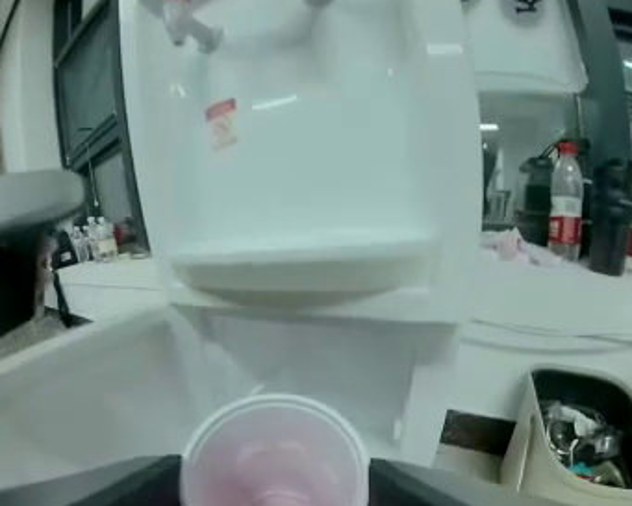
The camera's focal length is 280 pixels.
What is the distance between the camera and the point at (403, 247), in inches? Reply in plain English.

The z-distance from the camera to the point at (403, 247) is 6.6 inches.

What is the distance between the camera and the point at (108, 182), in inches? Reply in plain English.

The z-distance from the camera to the point at (108, 182) is 60.5 inches.

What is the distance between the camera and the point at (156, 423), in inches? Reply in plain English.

The z-distance from the camera to the point at (156, 423) is 9.5 inches.

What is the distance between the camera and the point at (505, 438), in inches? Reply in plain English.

The z-distance from the camera to the point at (505, 438) is 17.1 inches.

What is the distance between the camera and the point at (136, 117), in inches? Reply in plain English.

The z-distance from the camera to the point at (136, 117) is 9.6 inches.

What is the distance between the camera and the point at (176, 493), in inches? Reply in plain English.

The z-distance from the camera to the point at (176, 493) is 2.4 inches.

